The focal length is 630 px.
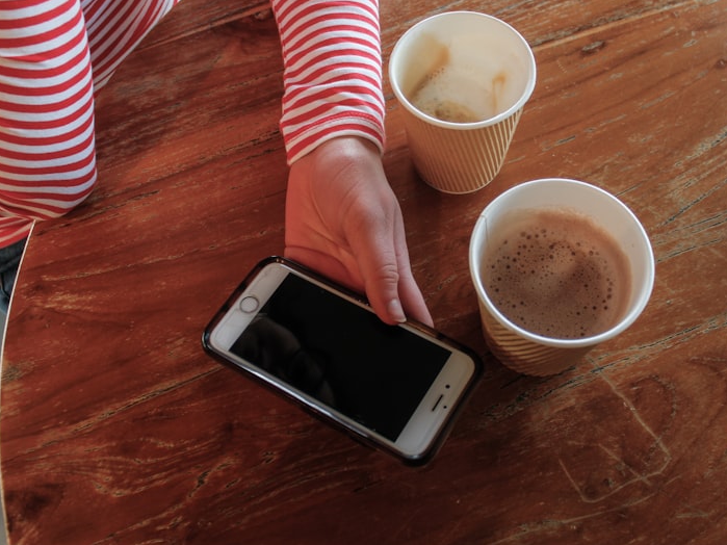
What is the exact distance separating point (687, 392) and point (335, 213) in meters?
0.32

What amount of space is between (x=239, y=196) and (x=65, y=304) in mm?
188

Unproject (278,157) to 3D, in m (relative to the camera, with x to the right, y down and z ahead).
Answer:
(-0.08, -0.11, 0.62)

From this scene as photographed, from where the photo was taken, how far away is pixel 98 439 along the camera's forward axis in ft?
1.72

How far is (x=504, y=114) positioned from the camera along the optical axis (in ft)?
1.56

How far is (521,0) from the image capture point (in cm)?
65

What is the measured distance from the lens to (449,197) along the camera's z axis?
583mm

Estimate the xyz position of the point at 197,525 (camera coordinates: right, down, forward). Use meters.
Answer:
(-0.13, 0.20, 0.49)

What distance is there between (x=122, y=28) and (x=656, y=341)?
27.2 inches

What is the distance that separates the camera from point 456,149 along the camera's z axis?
51 cm

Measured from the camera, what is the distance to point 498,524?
472 mm

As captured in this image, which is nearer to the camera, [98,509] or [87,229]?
[98,509]

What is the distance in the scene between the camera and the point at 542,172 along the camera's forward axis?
0.58 m

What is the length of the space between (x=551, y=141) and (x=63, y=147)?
0.46m

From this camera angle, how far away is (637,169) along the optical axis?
1.89ft

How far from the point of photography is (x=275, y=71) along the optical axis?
2.15 feet

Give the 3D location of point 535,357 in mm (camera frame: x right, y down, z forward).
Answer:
(125, 62, 458)

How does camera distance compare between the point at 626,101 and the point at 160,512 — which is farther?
the point at 626,101

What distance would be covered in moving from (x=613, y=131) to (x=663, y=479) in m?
0.31

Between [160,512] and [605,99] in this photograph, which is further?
[605,99]

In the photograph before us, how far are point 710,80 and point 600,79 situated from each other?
0.34 ft
